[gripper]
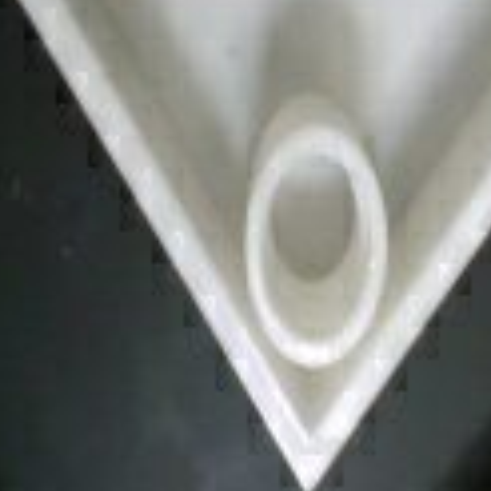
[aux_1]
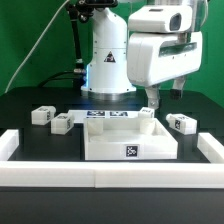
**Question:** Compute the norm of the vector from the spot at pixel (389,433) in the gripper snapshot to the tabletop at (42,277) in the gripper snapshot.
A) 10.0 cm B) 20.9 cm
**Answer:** A

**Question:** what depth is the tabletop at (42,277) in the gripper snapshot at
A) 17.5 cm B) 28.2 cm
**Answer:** A

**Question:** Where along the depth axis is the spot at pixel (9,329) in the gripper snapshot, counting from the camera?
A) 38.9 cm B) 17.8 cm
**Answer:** B

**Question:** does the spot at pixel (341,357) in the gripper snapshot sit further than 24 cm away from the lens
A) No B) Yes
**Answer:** A

